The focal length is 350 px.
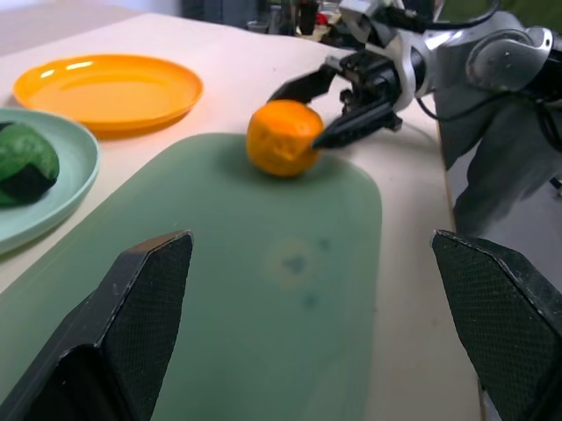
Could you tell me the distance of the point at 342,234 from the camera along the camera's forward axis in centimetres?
26.4

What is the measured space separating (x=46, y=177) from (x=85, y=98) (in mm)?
183

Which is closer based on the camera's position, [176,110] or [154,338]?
[154,338]

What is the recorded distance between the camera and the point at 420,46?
0.994 feet

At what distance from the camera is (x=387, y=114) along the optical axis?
294 mm

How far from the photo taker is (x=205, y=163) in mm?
316

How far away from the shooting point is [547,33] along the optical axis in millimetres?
310

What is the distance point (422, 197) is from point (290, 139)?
0.134 m

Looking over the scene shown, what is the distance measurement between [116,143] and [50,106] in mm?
102

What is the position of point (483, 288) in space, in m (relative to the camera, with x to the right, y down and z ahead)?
(0.045, 0.017, 0.077)

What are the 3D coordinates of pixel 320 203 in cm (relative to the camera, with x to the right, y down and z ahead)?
(3.3, -0.7, 28.8)

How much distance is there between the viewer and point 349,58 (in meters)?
0.333

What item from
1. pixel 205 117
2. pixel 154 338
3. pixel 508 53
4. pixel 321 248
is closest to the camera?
pixel 154 338

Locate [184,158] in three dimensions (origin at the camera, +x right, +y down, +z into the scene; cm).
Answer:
(-8.8, -4.9, 31.8)

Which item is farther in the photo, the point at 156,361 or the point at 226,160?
the point at 226,160

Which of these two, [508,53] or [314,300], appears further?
[508,53]

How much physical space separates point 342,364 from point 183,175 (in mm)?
197

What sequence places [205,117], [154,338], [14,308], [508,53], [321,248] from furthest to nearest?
[205,117], [508,53], [321,248], [14,308], [154,338]

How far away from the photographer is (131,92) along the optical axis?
413mm

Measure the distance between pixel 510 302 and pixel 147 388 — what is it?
74mm

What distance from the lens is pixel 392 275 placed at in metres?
0.239

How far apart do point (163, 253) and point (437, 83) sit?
0.333m

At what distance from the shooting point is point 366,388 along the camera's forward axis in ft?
0.584
